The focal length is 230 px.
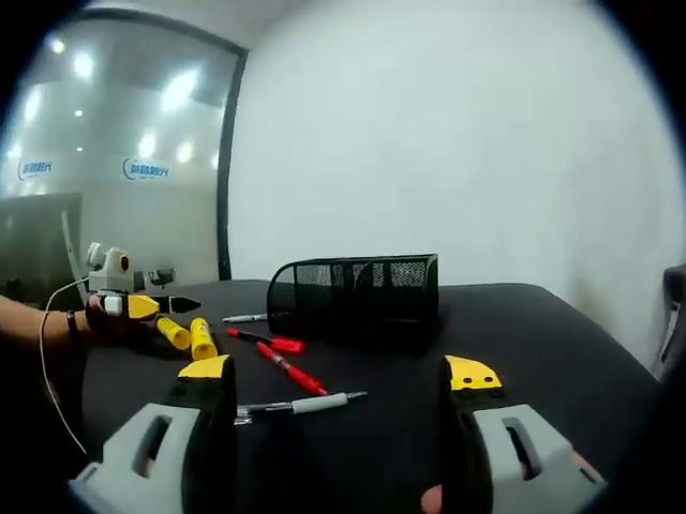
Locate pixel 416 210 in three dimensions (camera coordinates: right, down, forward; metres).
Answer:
(0.210, -0.128, 0.596)

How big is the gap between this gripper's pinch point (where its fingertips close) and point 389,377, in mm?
76

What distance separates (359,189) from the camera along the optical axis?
67.8cm

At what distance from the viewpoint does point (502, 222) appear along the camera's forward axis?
47.3cm

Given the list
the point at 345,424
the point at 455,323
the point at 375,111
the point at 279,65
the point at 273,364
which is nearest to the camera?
the point at 345,424

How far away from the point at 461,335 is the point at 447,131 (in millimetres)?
553

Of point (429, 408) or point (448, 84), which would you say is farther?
point (448, 84)

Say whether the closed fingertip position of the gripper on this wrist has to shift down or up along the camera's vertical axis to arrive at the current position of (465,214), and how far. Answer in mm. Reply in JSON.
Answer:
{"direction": "up", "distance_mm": 166}

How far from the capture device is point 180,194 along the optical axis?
0.855m

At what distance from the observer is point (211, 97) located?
2.987 ft

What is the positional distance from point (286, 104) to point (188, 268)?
2.894 feet

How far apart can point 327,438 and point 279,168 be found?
0.910 m

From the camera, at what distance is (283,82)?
826 millimetres

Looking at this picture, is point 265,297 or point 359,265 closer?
point 359,265

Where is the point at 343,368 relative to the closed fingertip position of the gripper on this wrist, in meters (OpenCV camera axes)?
(-0.008, 0.052, 0.072)

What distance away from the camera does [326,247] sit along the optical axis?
75.6cm

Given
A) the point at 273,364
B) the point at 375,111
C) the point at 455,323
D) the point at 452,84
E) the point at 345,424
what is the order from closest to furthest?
the point at 345,424
the point at 273,364
the point at 455,323
the point at 452,84
the point at 375,111

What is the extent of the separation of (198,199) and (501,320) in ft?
4.006

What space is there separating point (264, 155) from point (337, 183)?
425 mm

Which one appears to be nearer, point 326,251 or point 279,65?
point 326,251

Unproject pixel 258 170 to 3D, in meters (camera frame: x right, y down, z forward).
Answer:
(-0.363, -0.383, 0.916)

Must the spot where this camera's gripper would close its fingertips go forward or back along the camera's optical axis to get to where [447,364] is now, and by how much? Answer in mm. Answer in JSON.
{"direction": "back", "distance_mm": 35}

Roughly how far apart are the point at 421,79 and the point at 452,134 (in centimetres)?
23.0

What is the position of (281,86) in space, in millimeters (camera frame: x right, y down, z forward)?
(-282, -815, 833)

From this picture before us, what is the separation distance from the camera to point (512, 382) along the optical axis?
0.120 meters

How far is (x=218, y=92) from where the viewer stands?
3.085 feet

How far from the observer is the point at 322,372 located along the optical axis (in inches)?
7.66
